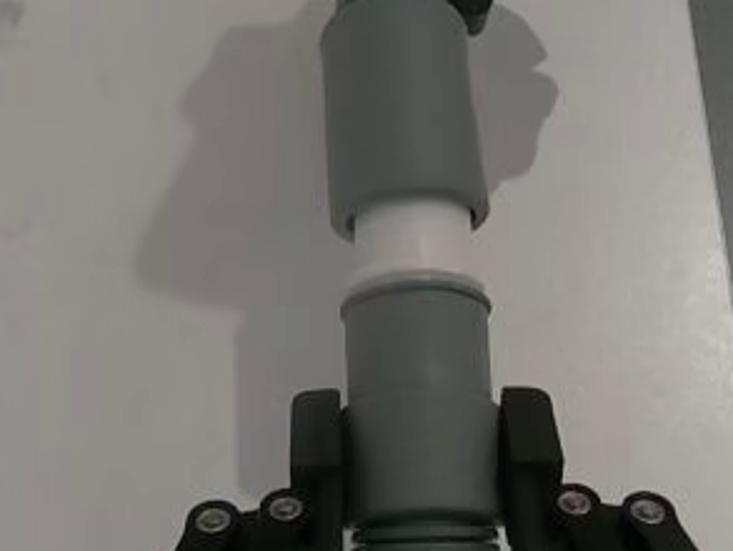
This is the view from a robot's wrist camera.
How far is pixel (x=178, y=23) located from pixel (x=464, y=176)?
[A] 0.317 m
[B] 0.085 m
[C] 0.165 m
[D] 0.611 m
[C] 0.165 m
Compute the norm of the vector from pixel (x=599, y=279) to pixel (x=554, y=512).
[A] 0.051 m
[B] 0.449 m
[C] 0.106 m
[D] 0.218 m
[C] 0.106 m
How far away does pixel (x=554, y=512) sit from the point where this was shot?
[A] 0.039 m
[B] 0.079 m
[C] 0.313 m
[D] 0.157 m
[D] 0.157 m
